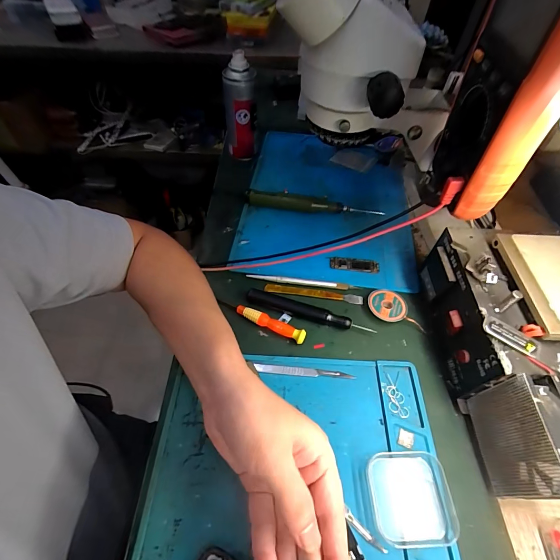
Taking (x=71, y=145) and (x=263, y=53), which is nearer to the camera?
(x=263, y=53)

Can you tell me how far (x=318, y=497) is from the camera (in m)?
0.208

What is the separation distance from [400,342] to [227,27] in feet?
2.926

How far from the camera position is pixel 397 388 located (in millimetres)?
318

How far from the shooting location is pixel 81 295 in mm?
323

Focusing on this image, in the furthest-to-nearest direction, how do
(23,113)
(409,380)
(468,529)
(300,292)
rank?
1. (23,113)
2. (300,292)
3. (409,380)
4. (468,529)

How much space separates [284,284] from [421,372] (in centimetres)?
18.4

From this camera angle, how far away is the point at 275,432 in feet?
0.687

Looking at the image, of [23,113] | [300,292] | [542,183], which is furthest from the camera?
[23,113]

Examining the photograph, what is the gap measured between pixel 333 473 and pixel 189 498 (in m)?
0.130

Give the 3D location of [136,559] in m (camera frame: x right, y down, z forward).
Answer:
(-0.109, 0.211, 0.234)

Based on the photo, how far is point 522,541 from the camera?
253 mm

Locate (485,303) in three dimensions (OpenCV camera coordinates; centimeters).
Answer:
(18.7, 2.1, 28.3)

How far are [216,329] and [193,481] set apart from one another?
131 millimetres

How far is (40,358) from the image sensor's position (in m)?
0.263

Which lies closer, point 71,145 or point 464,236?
point 464,236

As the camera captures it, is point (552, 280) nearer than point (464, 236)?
Yes

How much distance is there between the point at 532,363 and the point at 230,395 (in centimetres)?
24.1

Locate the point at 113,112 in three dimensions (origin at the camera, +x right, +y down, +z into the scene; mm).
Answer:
(-571, -573, 1064)

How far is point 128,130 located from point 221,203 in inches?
29.78

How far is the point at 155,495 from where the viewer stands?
25.9 cm

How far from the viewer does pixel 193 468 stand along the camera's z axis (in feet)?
0.889

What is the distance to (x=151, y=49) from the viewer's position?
0.816 meters
